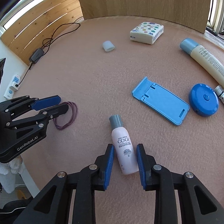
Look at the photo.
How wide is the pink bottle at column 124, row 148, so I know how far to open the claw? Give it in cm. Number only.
2.0

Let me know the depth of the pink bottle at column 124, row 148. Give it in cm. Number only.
11.3

